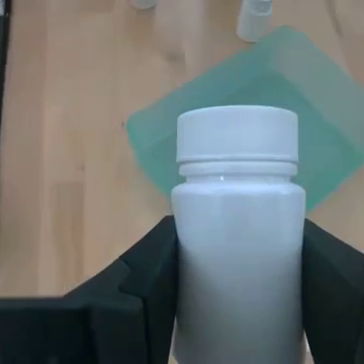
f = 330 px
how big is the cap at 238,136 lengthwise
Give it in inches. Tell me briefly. Along its longest axis, the cap at 238,136 measures 1.3 inches.
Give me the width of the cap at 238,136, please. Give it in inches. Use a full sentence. The span of the cap at 238,136 from edge to edge is 0.6 inches.
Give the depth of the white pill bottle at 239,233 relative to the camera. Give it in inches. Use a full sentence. The camera depth at the white pill bottle at 239,233 is 3.2 inches.
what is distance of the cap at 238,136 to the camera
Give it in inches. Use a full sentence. As far as I can tell, the cap at 238,136 is 3.3 inches from the camera.
